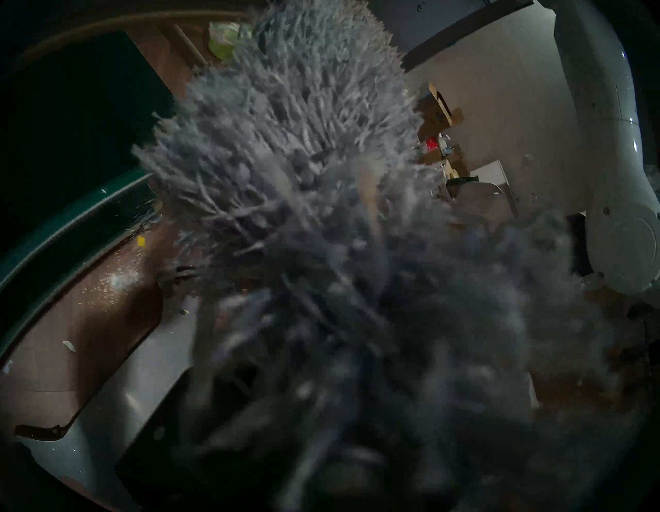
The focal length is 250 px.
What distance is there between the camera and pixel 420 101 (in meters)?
2.70

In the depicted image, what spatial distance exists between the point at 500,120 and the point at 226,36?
313.9 centimetres

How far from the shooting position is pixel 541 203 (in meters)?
2.92

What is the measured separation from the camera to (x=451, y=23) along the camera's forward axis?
2.49 m

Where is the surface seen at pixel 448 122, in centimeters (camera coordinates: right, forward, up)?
(143.8, 271.7, 152.4)

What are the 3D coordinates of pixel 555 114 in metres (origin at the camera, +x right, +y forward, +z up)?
(2.718, 2.327, 1.650)

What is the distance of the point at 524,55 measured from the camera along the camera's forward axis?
2141 millimetres

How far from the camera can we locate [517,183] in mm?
2953

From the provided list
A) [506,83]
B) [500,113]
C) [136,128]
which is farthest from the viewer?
[500,113]

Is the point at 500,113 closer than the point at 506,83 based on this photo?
No

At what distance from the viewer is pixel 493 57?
231.9cm

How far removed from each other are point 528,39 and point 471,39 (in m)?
0.68

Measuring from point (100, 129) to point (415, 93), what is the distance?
3382mm

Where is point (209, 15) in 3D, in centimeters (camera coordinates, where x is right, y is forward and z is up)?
(-59.4, 103.3, 122.9)

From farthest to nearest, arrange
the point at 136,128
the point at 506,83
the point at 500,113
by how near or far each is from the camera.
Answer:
the point at 500,113 → the point at 506,83 → the point at 136,128

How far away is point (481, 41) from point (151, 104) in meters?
3.55

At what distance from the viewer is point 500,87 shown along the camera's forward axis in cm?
248.1

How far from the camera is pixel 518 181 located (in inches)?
115.56

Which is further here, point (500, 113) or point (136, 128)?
point (500, 113)

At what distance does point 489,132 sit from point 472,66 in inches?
31.98

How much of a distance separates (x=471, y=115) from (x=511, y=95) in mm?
529

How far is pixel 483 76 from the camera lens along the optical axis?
2503 mm
